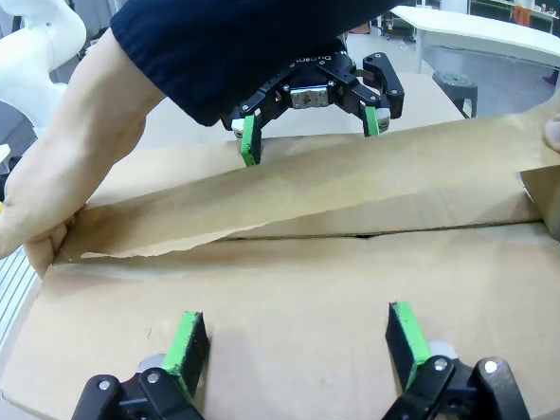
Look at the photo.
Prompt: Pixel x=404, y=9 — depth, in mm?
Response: 1505

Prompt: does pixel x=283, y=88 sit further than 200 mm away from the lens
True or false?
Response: true

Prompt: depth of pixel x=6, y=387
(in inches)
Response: 5.7

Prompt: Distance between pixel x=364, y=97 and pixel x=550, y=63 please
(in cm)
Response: 139.3

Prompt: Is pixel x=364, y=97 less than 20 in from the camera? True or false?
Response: true

